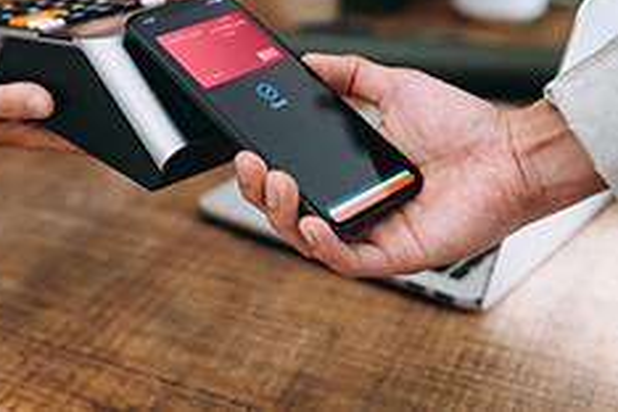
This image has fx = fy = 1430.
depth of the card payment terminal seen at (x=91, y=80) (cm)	70
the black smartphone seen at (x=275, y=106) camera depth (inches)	28
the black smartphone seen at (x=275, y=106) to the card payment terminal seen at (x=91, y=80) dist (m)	0.09
